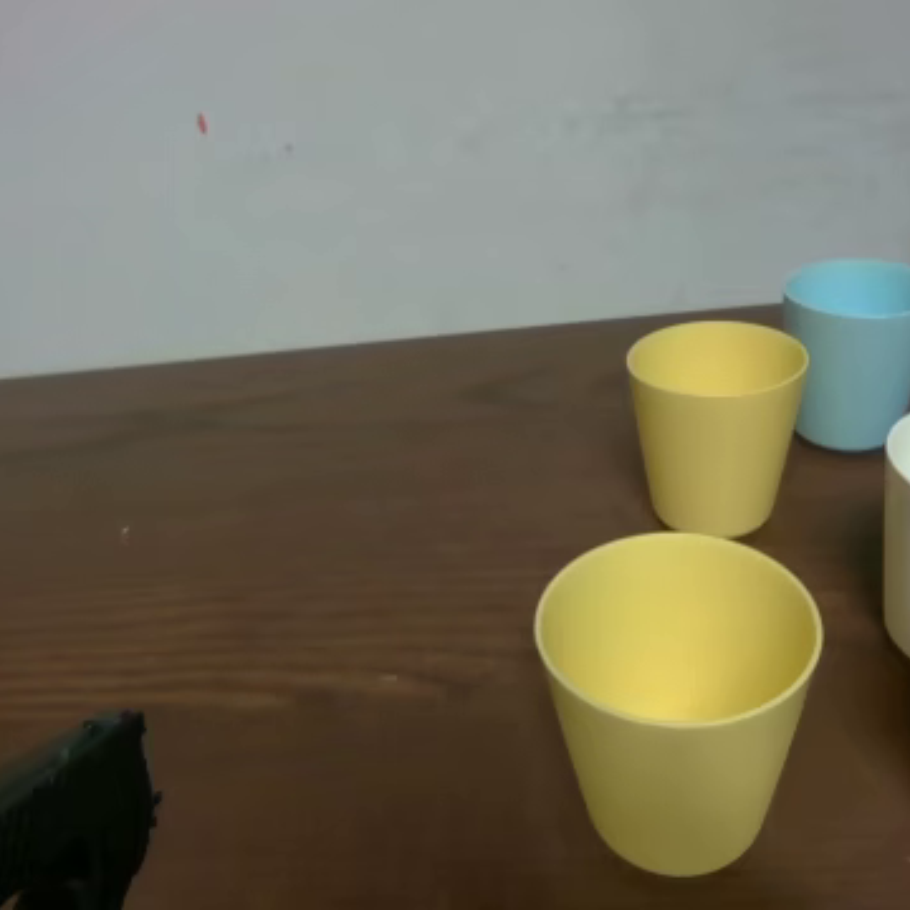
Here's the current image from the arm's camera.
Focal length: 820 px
- To slide the light blue cup seen at <875, 332> to the nearest side edge of the photo, which way should it move, right or left?
- Right.
- Putting the yellow cup seen at <678, 620> and the light blue cup seen at <875, 332> in a lunchbox without changing their sideways order in the image, on which side does the light blue cup seen at <875, 332> end up: right or left?
- Right.
- If the photo were rotated 90 degrees clockwise, which would be further right: the light blue cup seen at <875, 332> or the yellow cup seen at <678, 620>?
- The light blue cup.
- A scan reads the image's pixels row by row starting from the bottom. Which does it reach first, the yellow cup seen at <678, 620> or the light blue cup seen at <875, 332>?
- The yellow cup.
- Were the yellow cup seen at <678, 620> exchanged with an item placed at the very middle of the picture, in which direction, right or left, would the item be carried?
- Right.
